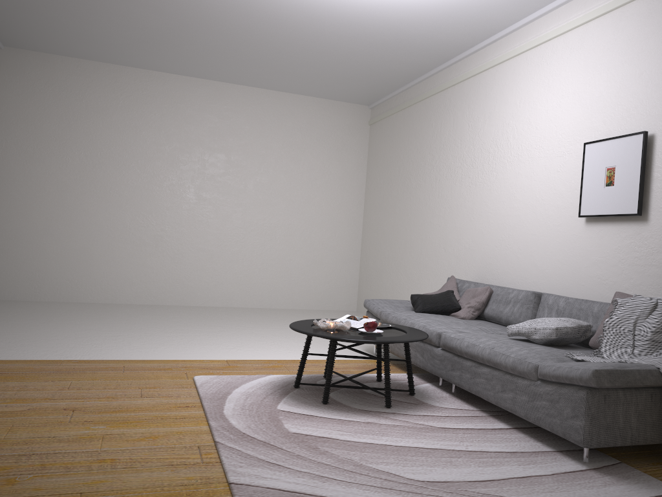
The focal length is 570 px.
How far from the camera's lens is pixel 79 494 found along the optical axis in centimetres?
214

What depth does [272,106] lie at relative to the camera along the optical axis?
8.44 metres

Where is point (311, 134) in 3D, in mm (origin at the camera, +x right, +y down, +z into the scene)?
(-636, -1736, 8664)

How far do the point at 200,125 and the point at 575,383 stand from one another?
262 inches

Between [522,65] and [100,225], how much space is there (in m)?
5.67

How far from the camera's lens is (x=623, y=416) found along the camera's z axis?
2.83m

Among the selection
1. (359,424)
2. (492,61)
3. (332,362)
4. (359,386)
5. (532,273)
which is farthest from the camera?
(492,61)

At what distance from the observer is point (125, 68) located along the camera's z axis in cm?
774

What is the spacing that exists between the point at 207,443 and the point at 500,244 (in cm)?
358

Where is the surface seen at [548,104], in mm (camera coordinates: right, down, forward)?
(1682, -1249, 4950)

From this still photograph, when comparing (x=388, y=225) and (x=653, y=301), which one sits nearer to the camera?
(x=653, y=301)

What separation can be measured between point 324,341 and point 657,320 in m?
3.47

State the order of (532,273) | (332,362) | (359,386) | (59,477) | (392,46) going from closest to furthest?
1. (59,477)
2. (332,362)
3. (359,386)
4. (532,273)
5. (392,46)

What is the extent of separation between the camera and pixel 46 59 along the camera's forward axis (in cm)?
742

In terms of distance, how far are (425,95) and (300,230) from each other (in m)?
2.78

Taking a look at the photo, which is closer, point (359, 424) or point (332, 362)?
point (359, 424)

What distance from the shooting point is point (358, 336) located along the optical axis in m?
3.56

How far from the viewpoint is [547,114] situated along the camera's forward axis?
4956 mm

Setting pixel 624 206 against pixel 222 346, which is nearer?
pixel 624 206

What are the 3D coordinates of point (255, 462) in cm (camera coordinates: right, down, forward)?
(-43, 94, 254)

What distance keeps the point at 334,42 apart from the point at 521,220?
2.85 m

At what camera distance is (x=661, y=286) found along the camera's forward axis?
3.75 metres

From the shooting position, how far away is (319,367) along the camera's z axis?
4.62m
